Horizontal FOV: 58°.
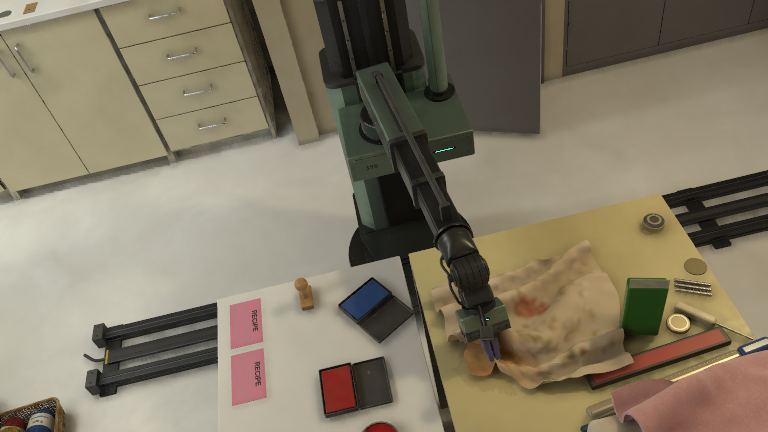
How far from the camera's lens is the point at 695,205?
8.474 ft

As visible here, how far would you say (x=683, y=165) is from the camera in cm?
274.5

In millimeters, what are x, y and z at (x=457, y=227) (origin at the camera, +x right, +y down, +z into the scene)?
(153, 24, 1435)

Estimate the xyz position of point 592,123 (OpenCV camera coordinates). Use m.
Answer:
(0.904, -0.401, 2.995)

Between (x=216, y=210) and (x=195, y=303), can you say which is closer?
(x=195, y=303)

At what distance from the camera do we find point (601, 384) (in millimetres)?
1363

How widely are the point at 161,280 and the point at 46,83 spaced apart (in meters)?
0.95

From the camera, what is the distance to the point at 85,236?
3.01 metres

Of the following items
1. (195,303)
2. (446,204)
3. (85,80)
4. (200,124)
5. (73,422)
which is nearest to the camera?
(446,204)

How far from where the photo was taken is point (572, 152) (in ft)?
9.49

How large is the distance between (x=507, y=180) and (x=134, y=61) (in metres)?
1.61

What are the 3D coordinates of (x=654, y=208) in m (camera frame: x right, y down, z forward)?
(0.651, -0.018, 1.664)

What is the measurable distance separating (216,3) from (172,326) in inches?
49.91

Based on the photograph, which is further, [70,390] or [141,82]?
[141,82]

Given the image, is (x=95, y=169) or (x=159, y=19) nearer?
(x=159, y=19)

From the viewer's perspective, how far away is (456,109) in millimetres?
1926

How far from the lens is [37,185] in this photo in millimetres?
3197

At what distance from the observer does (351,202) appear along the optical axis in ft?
9.51

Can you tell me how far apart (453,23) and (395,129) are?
1.18 meters

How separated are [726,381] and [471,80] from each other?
1.93 m

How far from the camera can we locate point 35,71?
279.7 cm

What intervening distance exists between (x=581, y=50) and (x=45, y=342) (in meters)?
2.57

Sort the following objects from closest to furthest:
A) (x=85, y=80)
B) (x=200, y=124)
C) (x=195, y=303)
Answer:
1. (x=195, y=303)
2. (x=85, y=80)
3. (x=200, y=124)
